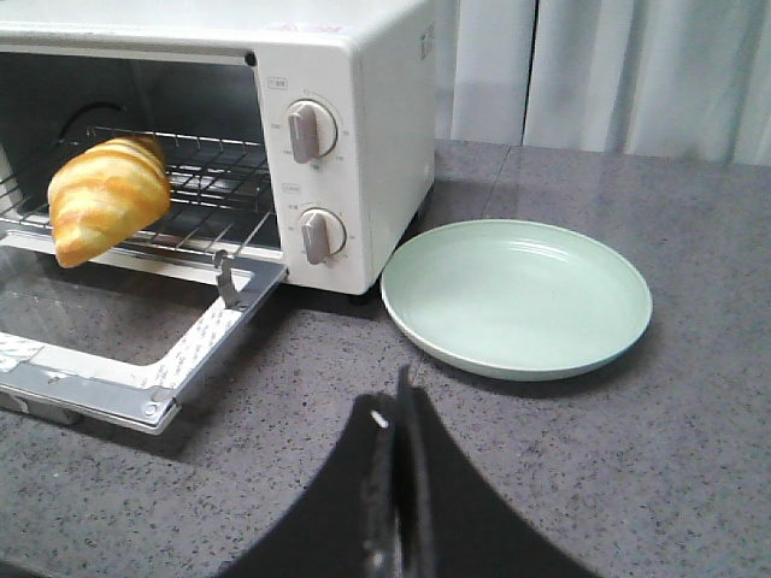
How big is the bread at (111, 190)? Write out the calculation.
Real span ≈ 9.8 cm
Edges: (51, 227), (164, 159)
Span in pixels = √((164 − 51)² + (227 − 159)²) = 132 px
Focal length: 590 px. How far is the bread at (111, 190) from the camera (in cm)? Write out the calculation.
Depth = focal length × real span / span in pixels = 590 × 9.8 / 132 = 43.8 cm
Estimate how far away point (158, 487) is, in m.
0.33
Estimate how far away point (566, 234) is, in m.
0.50
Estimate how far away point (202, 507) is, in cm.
32.1
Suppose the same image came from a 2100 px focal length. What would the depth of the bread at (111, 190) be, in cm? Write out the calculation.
Depth = focal length × real span / span in pixels = 2100 × 9.8 / 132 = 155.9 cm
